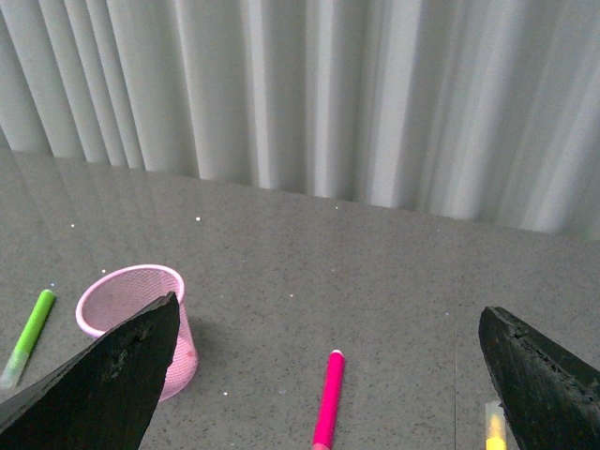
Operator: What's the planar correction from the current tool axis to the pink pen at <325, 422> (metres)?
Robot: right 0.014 / down 0.236
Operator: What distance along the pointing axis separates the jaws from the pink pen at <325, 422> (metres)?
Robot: 0.119
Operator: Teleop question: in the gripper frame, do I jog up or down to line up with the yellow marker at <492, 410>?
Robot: down
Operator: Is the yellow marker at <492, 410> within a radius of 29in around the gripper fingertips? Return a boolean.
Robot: true
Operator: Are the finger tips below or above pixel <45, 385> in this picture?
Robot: above
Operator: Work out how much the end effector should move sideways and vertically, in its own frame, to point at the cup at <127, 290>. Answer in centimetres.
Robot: left 17.6 / down 16.3
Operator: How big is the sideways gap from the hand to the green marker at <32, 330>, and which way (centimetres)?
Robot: left 30.8
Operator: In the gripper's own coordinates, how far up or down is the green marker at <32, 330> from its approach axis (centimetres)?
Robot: down 23.5
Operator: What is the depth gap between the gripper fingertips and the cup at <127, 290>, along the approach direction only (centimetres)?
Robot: 20.8
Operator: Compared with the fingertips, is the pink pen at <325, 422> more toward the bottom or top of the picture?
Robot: bottom
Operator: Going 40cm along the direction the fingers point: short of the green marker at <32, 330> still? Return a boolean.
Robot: false
